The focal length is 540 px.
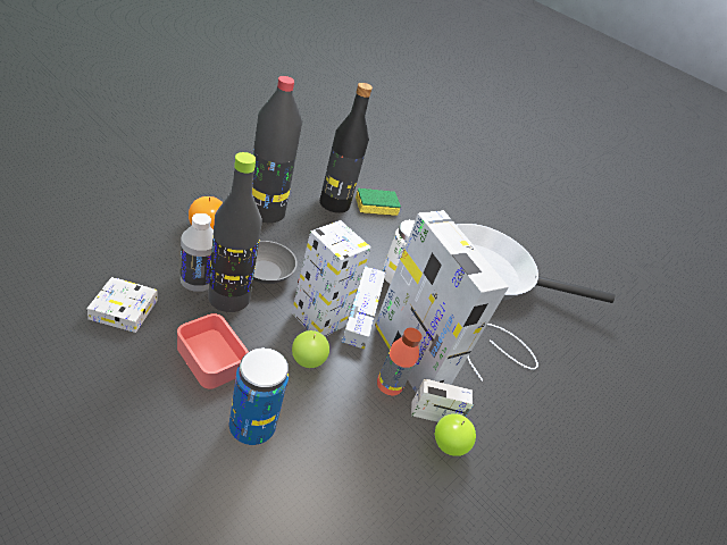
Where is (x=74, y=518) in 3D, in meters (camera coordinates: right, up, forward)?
(-0.359, -0.306, 0.668)

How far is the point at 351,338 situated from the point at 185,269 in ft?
1.06

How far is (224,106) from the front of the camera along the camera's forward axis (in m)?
1.52

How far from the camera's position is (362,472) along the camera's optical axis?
807mm

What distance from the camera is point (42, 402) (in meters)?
0.77

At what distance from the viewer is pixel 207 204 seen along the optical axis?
106.7 centimetres

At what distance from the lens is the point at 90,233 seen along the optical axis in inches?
40.61

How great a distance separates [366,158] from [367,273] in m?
0.52

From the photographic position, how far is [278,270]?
42.43 inches

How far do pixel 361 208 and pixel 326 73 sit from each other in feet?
2.62

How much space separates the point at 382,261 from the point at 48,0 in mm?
1482

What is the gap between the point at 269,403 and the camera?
0.73 metres

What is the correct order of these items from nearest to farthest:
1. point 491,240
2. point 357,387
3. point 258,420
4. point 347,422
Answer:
point 258,420, point 347,422, point 357,387, point 491,240

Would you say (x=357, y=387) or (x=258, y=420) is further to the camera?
(x=357, y=387)

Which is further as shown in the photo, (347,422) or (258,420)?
(347,422)

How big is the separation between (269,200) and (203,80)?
0.69 m

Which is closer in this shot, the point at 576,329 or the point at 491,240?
the point at 576,329

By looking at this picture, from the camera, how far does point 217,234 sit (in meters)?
0.87

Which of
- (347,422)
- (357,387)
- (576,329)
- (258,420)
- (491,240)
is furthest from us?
(491,240)

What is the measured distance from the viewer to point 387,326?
994 millimetres

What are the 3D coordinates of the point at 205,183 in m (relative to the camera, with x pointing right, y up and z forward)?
(-0.365, 0.205, 1.236)

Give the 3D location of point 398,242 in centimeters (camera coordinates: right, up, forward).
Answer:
(6.9, 6.0, 106.9)

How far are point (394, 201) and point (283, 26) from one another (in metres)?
1.17
